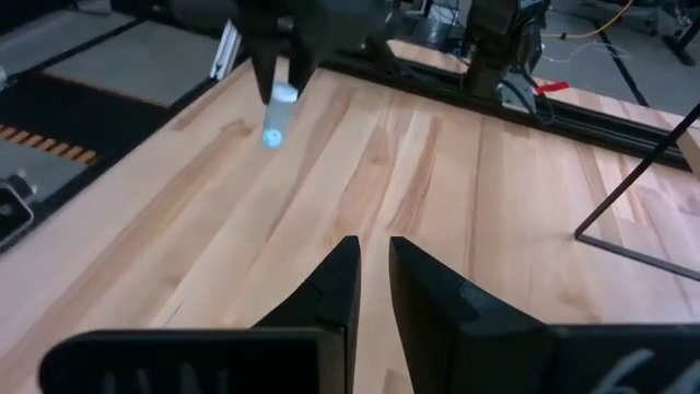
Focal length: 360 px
the depth at the spot at pixel (681, 274)? Tell me briefly.
It's about 0.369 meters away.
the depth at the spot at pixel (645, 298)? Tell me briefly.
It's about 0.341 meters away.
the depth at the spot at pixel (266, 259)? Tell me briefly.
It's about 0.318 meters away.
the depth at the spot at pixel (498, 236)? Tell me briefly.
It's about 0.373 meters away.
